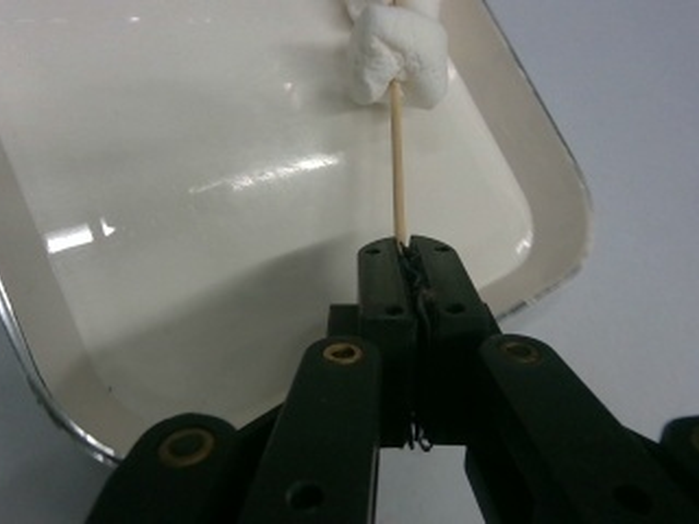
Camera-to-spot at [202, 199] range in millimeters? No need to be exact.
115

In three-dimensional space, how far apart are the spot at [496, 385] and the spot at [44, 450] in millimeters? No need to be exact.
83

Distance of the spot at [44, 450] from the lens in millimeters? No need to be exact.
89

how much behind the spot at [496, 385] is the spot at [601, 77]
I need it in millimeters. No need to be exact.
138

